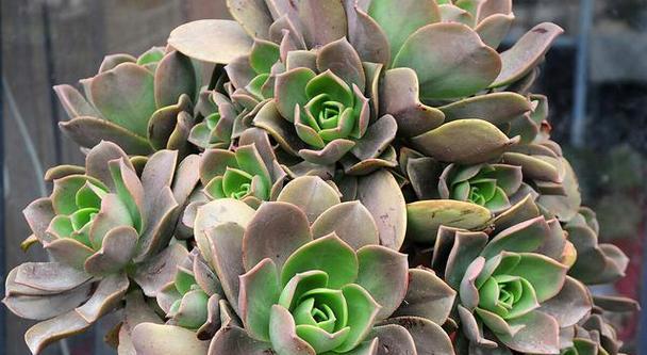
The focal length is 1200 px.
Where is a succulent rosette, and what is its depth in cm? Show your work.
Pixel: (328, 111)
Opposite edges: (286, 54), (379, 166)
Apparent size = √((379 − 286)² + (166 − 54)²) = 146 px
Actual size ≈ 7.7 cm
Distance from the camera = focal length × actual size / apparent size = 1200 × 7.7 / 146 = 63.3 cm
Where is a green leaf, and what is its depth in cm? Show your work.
Pixel: (259, 297)
Opposite edges: (254, 338), (264, 259)
Apparent size = √((264 − 254)² + (338 − 259)²) = 80 px
Actual size ≈ 3.8 cm
Distance from the camera = focal length × actual size / apparent size = 1200 × 3.8 / 80 = 57.0 cm
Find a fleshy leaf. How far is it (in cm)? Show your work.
Pixel: (448, 62)
Opposite edges: (400, 50), (498, 71)
Apparent size = √((498 − 400)² + (71 − 50)²) = 100 px
Actual size ≈ 5.4 cm
Distance from the camera = focal length × actual size / apparent size = 1200 × 5.4 / 100 = 64.8 cm
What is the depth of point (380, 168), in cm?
64.5
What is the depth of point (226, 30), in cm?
72.1
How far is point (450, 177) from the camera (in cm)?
66.1
